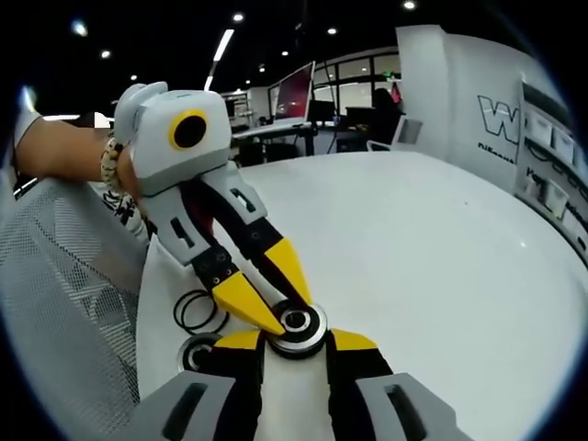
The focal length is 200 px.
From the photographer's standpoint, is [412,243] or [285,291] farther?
[412,243]

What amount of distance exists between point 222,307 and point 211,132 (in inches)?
4.09

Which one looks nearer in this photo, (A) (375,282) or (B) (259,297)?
(B) (259,297)

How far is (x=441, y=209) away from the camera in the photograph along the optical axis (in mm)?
265

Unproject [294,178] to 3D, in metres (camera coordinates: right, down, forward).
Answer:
(-0.005, -0.112, 0.394)

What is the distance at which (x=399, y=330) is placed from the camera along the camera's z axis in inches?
4.77

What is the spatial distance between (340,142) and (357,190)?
4.729ft

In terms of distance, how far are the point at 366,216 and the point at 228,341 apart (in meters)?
0.230

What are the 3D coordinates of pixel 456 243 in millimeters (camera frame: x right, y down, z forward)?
(212, 14, 194)

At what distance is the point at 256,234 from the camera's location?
4.96 inches

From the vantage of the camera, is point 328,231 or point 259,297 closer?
point 259,297

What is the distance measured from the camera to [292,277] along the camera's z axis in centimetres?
12.3

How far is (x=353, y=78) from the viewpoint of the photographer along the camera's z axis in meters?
2.186

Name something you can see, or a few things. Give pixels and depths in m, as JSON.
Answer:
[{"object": "metal wheel", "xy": [299, 323], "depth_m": 0.115}]

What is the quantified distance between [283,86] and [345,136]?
1.025 m

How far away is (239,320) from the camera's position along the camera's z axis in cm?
14.0

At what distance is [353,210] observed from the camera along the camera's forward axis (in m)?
0.271

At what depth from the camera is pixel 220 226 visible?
10.11 inches
